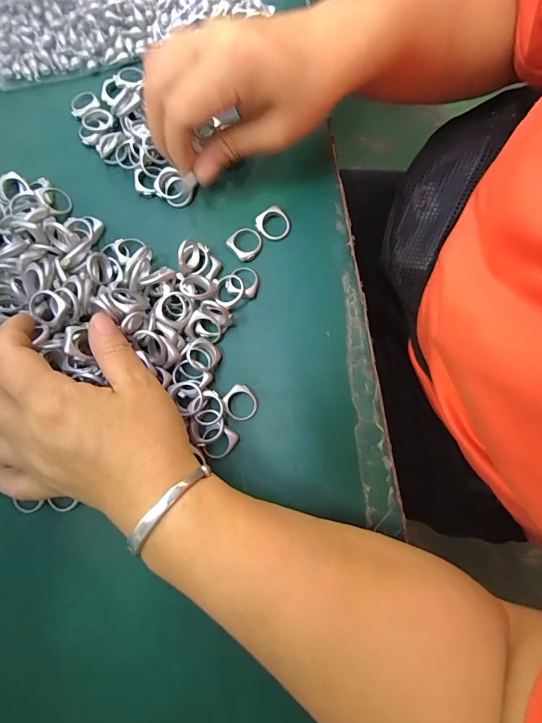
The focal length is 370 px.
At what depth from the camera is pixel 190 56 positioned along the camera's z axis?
0.627 feet

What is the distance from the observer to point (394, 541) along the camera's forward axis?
198 mm

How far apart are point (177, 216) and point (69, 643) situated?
0.905 feet

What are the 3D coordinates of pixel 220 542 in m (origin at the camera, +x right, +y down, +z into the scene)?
(-0.022, 0.078, 0.165)

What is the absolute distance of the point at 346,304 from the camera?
24.6cm

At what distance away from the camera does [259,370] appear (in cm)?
24.4

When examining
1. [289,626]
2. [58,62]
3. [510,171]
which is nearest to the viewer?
[289,626]

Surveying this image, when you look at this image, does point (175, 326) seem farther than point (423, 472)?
No

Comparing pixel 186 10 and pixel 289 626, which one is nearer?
pixel 289 626

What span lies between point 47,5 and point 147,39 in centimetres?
8.6

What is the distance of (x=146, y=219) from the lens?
27.1cm

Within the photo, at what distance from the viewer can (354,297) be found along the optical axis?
247 mm

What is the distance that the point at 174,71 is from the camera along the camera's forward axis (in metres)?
0.196

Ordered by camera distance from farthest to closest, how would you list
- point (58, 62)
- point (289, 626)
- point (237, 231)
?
point (58, 62) > point (237, 231) > point (289, 626)

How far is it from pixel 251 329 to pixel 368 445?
105mm

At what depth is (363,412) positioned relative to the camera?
232 millimetres

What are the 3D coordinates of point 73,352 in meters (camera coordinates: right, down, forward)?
(-0.111, -0.005, 0.216)

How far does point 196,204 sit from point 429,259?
0.192 m

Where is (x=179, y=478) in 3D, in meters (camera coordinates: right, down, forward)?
(-0.043, 0.055, 0.179)

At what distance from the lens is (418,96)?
0.878ft

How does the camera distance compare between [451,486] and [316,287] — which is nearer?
[316,287]

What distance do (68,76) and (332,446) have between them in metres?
0.348

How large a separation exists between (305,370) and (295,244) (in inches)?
3.46
